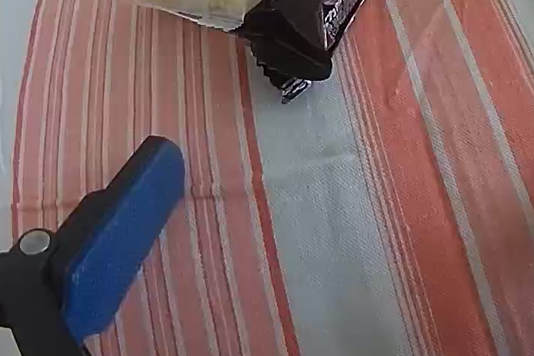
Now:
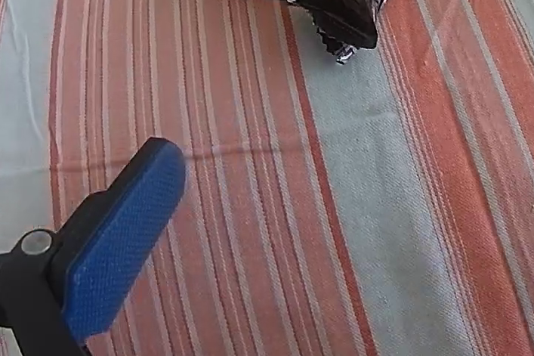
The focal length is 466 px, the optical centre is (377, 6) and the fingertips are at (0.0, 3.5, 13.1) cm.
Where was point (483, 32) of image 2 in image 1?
[472, 49]
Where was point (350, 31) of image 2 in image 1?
[302, 60]
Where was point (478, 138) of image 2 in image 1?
[460, 183]
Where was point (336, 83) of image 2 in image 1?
[288, 120]
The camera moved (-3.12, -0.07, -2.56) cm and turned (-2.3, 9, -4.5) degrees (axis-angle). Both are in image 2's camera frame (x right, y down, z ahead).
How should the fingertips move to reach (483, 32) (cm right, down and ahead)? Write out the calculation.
In image 1: (472, 49)
Lens distortion: small
Corrected for the turn = (472, 49) rotated by (2.3, -9, 4.5) degrees = (395, 34)
Disparity in x = 395 - 483 = -88 px
Pixels from centre = 395 - 377 = 18 px
Depth = (focal length * move right - pixels from centre * move ahead) / disparity = (466 * (-3.12) - 18 * (-2.56)) / (-88) = (-1453.92 - (-46.08)) / (-88) = -1407.84 / (-88) = 16.0 cm
Right of the camera = (x - centre x) * depth / focal length = (483 - 377) * 16.0 / 466 = 3.6 cm
Down from the camera = (y - centre y) * depth / focal length = (32 - 6) * 16.0 / 466 = 0.9 cm
From the fingertips = (right, down, depth) - fingertips = (3.6, 0.9, 16.0) - (0.0, 3.5, 13.1) = (3.6, -2.6, 2.9) cm
If I closed now, would that point be between the fingertips? no
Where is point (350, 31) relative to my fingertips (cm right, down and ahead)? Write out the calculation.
In image 1: (302, 60)
Lens distortion: small
Corrected for the turn = (302, 60) rotated by (2.3, -9, 4.5) degrees = (221, 34)
Disparity in x = 221 - 350 = -129 px
Pixels from centre = 221 - 377 = -156 px
Depth = (focal length * move right - pixels from centre * move ahead) / disparity = (466 * (-3.12) - (-156) * (-2.56)) / (-129) = (-1453.92 - 399.36) / (-129) = -1853.28 / (-129) = 14.4 cm
Right of the camera = (x - centre x) * depth / focal length = (350 - 377) * 14.4 / 466 = -0.8 cm
Down from the camera = (y - centre y) * depth / focal length = (31 - 6) * 14.4 / 466 = 0.8 cm
From the fingertips = (right, down, depth) - fingertips = (-0.8, 0.8, 14.4) - (0.0, 3.5, 13.1) = (-0.8, -2.7, 1.3) cm
If I closed now, would that point be between the fingertips? no
